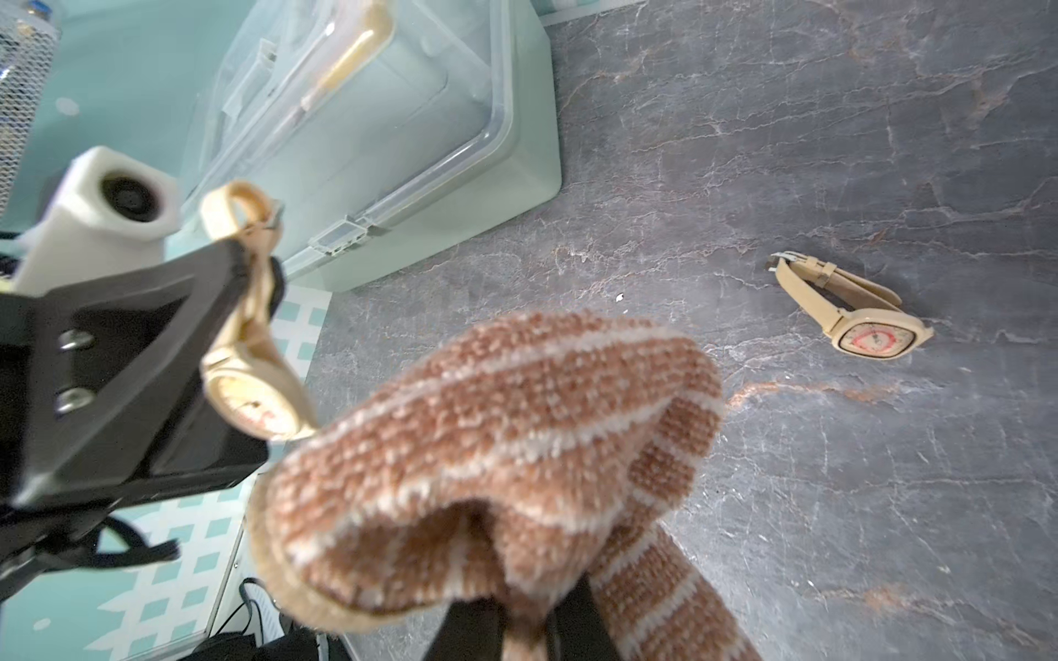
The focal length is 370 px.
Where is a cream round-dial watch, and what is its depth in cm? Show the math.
Position in the image: (876, 331)
Endpoints: (831, 340), (860, 277)
Span in pixels = √((860 - 831)² + (340 - 277)²) = 69 px
Actual span ≈ 3.9 cm
Distance = focal length × actual span / span in pixels = 370 × 3.9 / 69 = 20.9 cm
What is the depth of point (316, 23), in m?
0.241
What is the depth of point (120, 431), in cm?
11.4
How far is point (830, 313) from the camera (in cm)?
21.1
